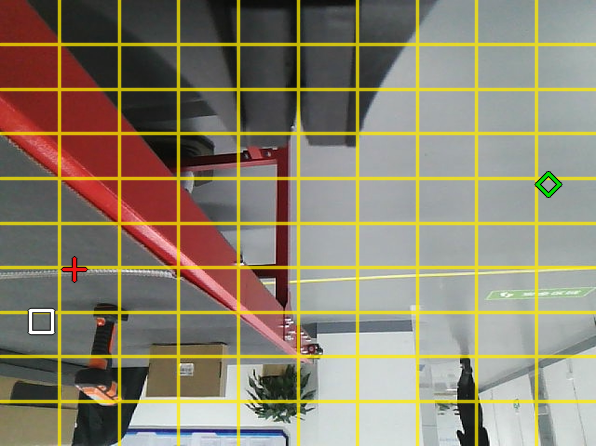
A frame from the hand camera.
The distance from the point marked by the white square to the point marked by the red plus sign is 0.4 metres.
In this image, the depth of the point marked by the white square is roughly 1.0 metres.
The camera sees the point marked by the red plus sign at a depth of 0.7 metres.
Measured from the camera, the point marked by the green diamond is 2.0 metres away.
